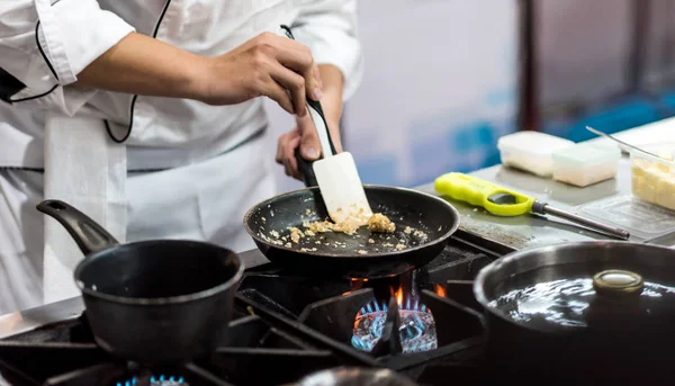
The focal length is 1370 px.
Whats the length of the green handled utensil at x=509, y=200
Report lengths in feet. Digits only.
0.9
Please tell me the depth of the metal utensil shaft at x=579, y=220 as seen from the camera. Report lengths in feet. Digits only.
5.6
